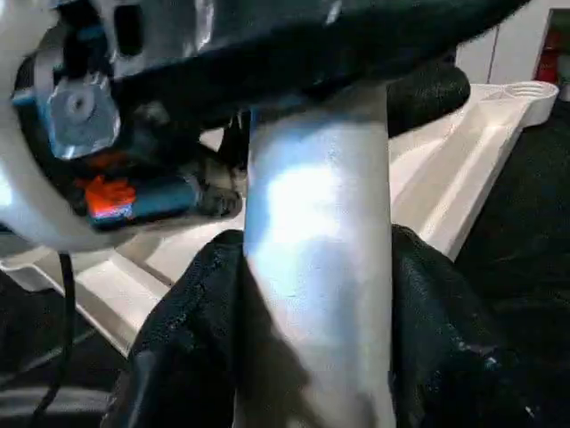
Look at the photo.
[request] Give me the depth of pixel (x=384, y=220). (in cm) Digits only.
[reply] 9.1
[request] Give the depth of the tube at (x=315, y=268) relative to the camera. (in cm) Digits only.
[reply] 8.4
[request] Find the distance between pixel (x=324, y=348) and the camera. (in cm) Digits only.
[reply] 8.3
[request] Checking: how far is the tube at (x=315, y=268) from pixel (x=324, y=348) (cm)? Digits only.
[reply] 1.9
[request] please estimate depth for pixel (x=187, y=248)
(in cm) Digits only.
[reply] 31.7
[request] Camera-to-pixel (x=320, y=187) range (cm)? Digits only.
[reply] 8.7
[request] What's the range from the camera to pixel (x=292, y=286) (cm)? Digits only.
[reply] 8.5
